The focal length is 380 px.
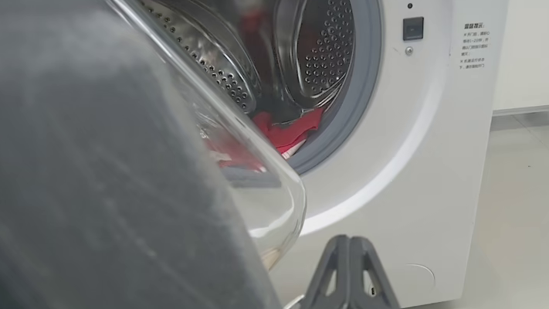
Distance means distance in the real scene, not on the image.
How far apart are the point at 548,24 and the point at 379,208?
76.7 cm

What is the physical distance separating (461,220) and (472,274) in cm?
23.0

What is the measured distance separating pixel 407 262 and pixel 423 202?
0.11 meters

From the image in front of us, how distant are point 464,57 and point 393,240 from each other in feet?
0.79

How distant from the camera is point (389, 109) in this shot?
1.269 feet

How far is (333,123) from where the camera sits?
15.70 inches

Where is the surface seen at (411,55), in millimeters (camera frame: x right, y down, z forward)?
(132, -96, 361)

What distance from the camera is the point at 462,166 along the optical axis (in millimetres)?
408

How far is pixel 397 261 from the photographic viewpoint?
49.4 centimetres

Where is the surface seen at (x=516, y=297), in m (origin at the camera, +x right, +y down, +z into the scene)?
(0.406, 0.239, 0.556)

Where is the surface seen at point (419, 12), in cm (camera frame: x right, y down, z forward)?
(13.2, -12.9, 34.4)

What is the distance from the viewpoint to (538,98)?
3.114 ft

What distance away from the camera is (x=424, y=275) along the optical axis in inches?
19.99

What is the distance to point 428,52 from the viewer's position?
0.36m

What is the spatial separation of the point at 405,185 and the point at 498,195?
509 millimetres

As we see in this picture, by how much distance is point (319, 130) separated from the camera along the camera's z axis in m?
0.41

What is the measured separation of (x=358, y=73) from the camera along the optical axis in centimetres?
37.4
